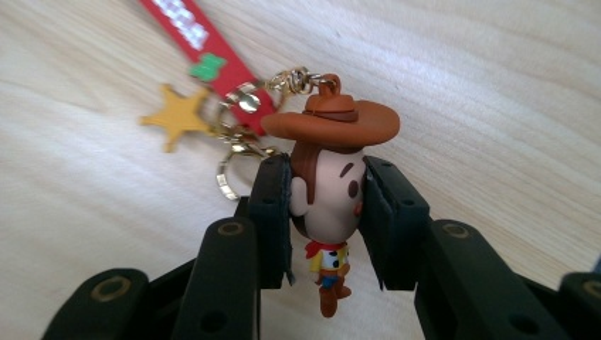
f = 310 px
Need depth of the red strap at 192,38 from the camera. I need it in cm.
12.2 cm
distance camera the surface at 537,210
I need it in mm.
139 mm
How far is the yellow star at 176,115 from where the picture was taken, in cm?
12.3 cm
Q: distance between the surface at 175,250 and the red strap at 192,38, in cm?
8.9 cm
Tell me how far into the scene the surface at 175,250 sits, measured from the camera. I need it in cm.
13.4 cm
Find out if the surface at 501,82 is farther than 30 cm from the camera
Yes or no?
no
